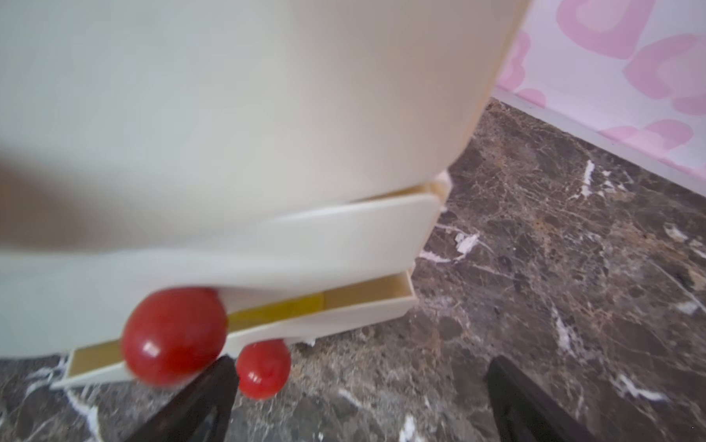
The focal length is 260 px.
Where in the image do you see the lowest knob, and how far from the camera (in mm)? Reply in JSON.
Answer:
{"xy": [264, 369], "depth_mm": 142}

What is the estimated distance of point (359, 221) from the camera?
0.073m

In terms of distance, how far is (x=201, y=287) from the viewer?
92mm

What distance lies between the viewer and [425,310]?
0.198 m

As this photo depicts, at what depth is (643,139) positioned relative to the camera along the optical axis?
248 millimetres

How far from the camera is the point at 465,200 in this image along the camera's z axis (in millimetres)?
233

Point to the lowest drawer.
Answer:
[332, 318]

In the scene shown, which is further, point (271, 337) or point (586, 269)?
point (586, 269)

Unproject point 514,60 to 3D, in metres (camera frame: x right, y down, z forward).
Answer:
(0.174, -0.161, 0.279)

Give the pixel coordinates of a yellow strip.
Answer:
(277, 310)

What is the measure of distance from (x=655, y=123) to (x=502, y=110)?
130 millimetres

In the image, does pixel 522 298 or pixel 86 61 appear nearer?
pixel 86 61

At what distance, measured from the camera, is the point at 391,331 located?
0.195m

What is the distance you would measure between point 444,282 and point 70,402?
0.284m

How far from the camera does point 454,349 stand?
186 millimetres

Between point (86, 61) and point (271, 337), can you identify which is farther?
point (271, 337)

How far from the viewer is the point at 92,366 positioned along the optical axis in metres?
0.128

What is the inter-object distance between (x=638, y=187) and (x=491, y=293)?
0.553ft

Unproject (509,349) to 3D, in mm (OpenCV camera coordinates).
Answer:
(111, 85, 183)

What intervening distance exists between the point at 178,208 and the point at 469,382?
19.8 centimetres
